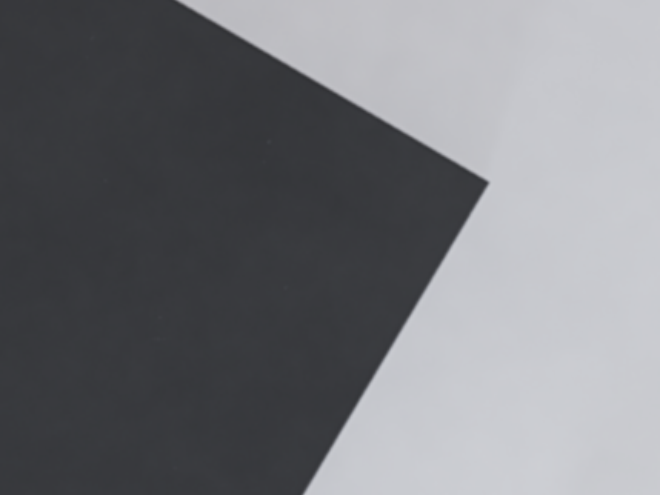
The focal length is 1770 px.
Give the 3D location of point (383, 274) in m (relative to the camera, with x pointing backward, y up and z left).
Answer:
(-0.444, -0.007, -0.013)

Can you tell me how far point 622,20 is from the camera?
0.49 m

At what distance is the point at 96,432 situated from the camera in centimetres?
43.0

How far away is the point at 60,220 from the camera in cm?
44.1

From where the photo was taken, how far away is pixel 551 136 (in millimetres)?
479

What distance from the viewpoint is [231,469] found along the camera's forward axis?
430 mm

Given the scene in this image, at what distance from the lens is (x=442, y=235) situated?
44.7 centimetres

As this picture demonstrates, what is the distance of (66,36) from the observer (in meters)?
0.45

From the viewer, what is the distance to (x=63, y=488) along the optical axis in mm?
427

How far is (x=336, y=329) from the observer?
440 mm
